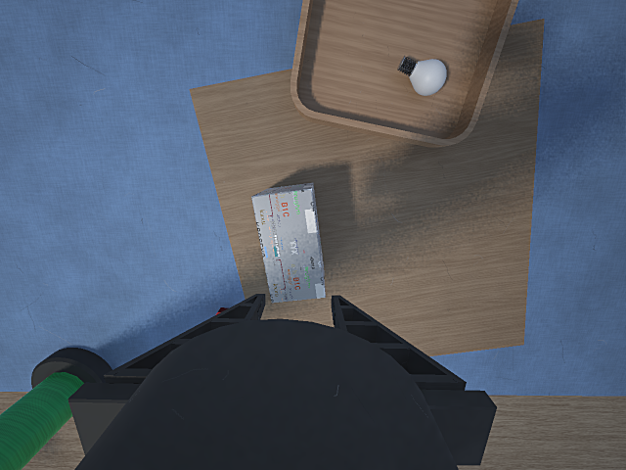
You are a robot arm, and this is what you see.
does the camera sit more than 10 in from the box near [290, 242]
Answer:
no
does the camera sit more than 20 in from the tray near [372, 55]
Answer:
no
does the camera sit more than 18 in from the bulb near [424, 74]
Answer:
no
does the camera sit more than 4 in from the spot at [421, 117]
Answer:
yes
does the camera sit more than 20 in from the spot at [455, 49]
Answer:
no
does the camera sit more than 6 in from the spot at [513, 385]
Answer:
yes
